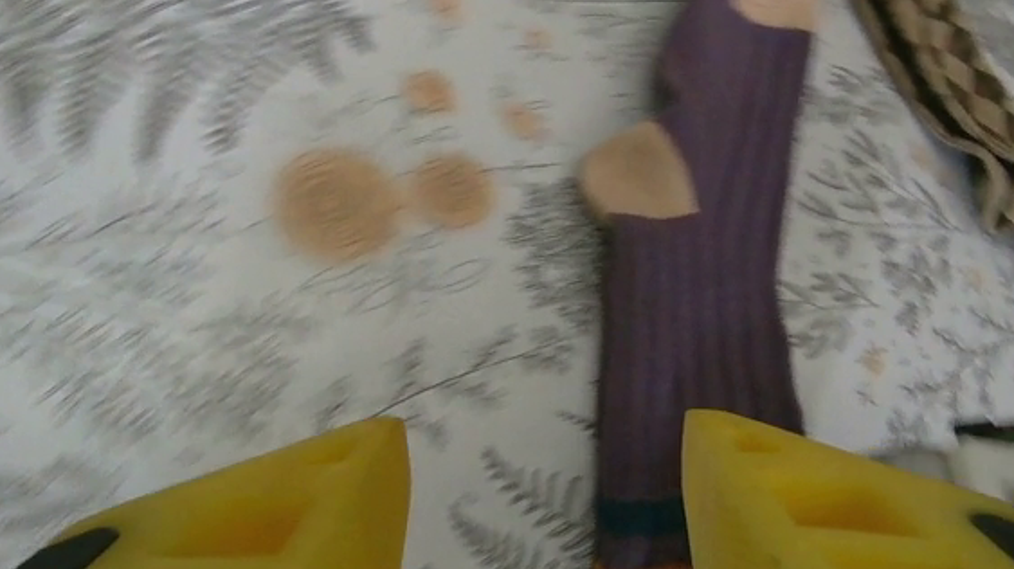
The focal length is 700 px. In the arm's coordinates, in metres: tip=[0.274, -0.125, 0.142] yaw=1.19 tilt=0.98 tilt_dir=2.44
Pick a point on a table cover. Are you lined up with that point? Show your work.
Table cover: at (161, 301)
Where the gripper would land if lowered straight down: (352, 496)
Gap right in the image: about -0.060 m
Gap up in the image: about 0.050 m
Image right, in the arm's axes = (cos(yaw), sin(yaw)) = (cos(1.19), sin(1.19)) = (0.372, 0.928)
Image up, in the arm's axes = (-sin(yaw), cos(yaw)) = (-0.928, 0.372)
Move = gap right * image right + gap up * image up = -0.060 * (0.372, 0.928) + 0.050 * (-0.928, 0.372) = (-0.069, -0.037) m
Target = tip + move = (0.274, -0.125) + (-0.069, -0.037) = (0.205, -0.162) m
Distance to move = sqrt((-0.069)^2 + (-0.037)^2) = 0.078 m
Lined up (within 0.02 m)? 0.078 >= 0.02, so no
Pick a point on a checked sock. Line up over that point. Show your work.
Checked sock: at (975, 121)
Where the gripper would land if lowered straight down: (352, 496)
Gap right in the image: about 0.311 m
Gap up in the image: about 0.187 m
Image right, in the arm's axes = (cos(yaw), sin(yaw)) = (cos(1.19), sin(1.19)) = (0.372, 0.928)
Image up, in the arm's axes = (-sin(yaw), cos(yaw)) = (-0.928, 0.372)
Move = gap right * image right + gap up * image up = 0.311 * (0.372, 0.928) + 0.187 * (-0.928, 0.372) = (-0.058, 0.358) m
Target = tip + move = (0.274, -0.125) + (-0.058, 0.358) = (0.216, 0.233) m
Distance to move = sqrt((-0.058)^2 + 0.358^2) = 0.363 m
Lined up already (within 0.02 m)? 0.363 >= 0.02, so no
